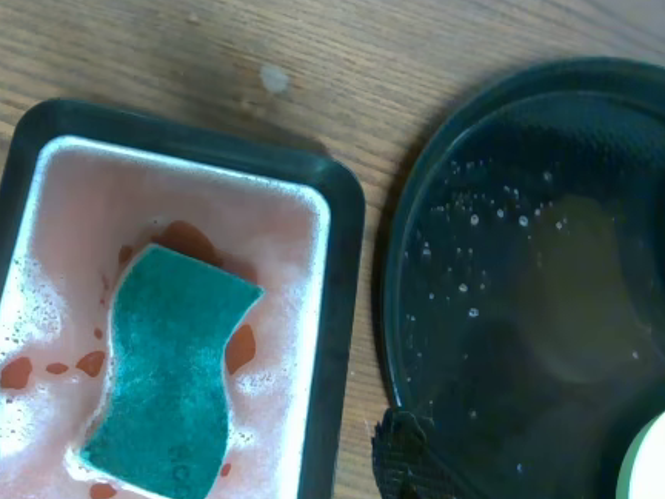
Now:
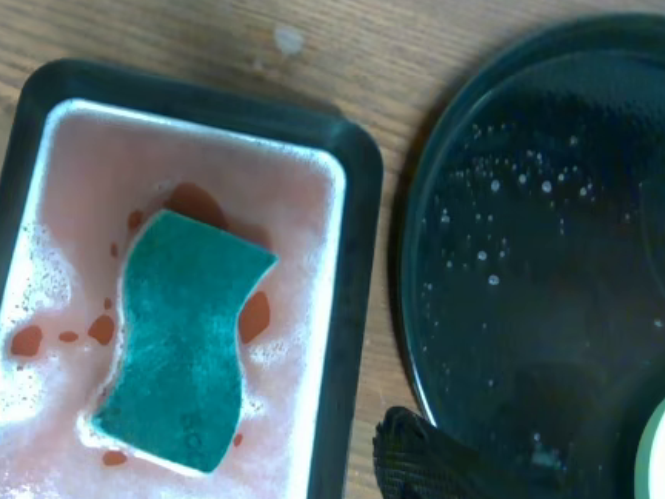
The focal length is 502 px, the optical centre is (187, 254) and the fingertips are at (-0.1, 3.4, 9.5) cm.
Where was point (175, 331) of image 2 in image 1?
[164, 364]
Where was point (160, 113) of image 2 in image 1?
[150, 149]
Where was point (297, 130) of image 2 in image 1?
[283, 167]
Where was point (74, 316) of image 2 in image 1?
[64, 348]
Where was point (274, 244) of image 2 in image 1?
[260, 277]
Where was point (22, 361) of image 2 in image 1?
[11, 393]
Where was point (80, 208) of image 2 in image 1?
[72, 242]
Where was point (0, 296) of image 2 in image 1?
out of view
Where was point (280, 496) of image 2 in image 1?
out of view
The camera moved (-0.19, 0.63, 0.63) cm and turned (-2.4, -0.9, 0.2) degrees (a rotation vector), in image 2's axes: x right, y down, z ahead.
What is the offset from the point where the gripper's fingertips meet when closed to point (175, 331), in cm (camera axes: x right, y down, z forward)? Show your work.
Same point in image 1: (164, 364)
Lens distortion: small
With the camera's turn undone = (164, 364) rotated by (2.4, 0.9, -0.2) degrees = (172, 342)
Shift in y = 342 − 331 = 11 px
Pixels from centre = 342 − 254 = 88 px
Depth = (focal length × move down − pixels from centre × move ahead) / shift = (502 × 0.63 − 88 × 0.63) / 11 = (316.26 − 55.44) / 11 = 260.82 / 11 = 23.7 cm
Right of the camera = (x − centre x) × depth / focal length = (175 − 187) × 23.7 / 502 = -0.6 cm
Down from the camera = (y − centre y) × depth / focal length = (331 − 254) × 23.7 / 502 = 3.6 cm
Offset = (right, down, depth) − fingertips = (-0.6, 3.6, 23.7) − (-0.1, 3.4, 9.5) = (-0.5, 0.2, 14.2) cm
Between the fingers? no
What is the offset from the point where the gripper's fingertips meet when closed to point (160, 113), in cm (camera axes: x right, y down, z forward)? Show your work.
Same point in image 1: (150, 149)
Lens distortion: small
With the camera's turn undone = (150, 149) rotated by (2.4, 0.9, -0.2) degrees = (157, 127)
Shift in y = 127 − 113 = 14 px
Pixels from centre = 127 − 254 = -127 px
Depth = (focal length × move down − pixels from centre × move ahead) / shift = (502 × 0.63 − (-127) × 0.63) / 14 = (316.26 − (-80.01)) / 14 = 396.27 / 14 = 28.3 cm
Right of the camera = (x − centre x) × depth / focal length = (160 − 187) × 28.3 / 502 = -1.5 cm
Down from the camera = (y − centre y) × depth / focal length = (113 − 254) × 28.3 / 502 = -7.9 cm
Offset = (right, down, depth) − fingertips = (-1.5, -7.9, 28.3) − (-0.1, 3.4, 9.5) = (-1.4, -11.3, 18.8) cm
Between the fingers? no
